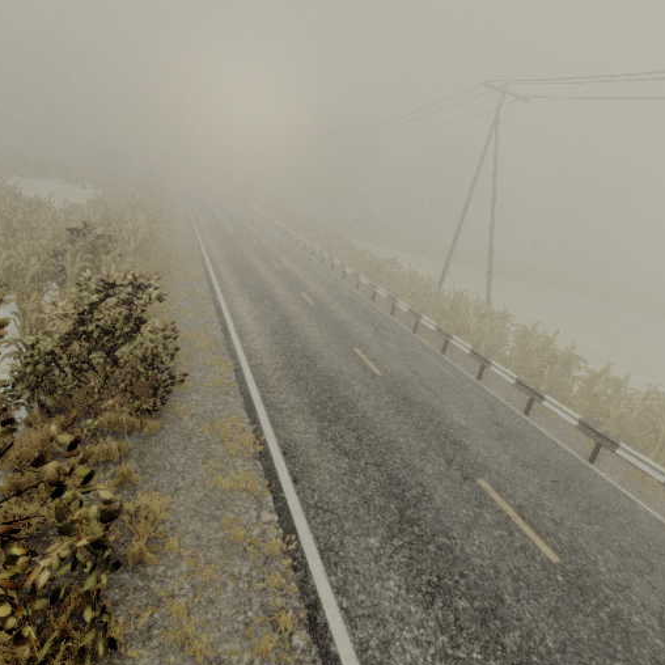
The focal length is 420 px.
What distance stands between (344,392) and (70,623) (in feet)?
22.0

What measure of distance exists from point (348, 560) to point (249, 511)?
5.25 ft

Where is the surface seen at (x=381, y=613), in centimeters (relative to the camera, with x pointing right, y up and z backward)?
(56, -324, -514)

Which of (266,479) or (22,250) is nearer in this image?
(266,479)

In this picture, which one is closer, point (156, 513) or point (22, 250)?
point (156, 513)

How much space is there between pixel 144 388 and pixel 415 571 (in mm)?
5364

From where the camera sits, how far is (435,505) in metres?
7.03

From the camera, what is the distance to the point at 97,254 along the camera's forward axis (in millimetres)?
12923

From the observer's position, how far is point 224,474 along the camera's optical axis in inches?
272

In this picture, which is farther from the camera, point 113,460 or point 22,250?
point 22,250

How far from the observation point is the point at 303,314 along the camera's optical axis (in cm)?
1499

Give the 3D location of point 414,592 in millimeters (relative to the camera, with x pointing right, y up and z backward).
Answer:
(1010, -3201, -5478)

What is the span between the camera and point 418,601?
5372 millimetres

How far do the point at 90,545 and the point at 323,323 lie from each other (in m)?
11.7

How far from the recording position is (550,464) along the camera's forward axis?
30.6 feet

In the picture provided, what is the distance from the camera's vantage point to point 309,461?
7.44 metres

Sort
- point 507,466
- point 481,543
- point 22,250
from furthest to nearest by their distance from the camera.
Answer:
1. point 22,250
2. point 507,466
3. point 481,543

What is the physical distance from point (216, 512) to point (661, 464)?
1056cm

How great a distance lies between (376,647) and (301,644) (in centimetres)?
80

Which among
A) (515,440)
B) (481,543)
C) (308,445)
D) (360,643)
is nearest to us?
(360,643)
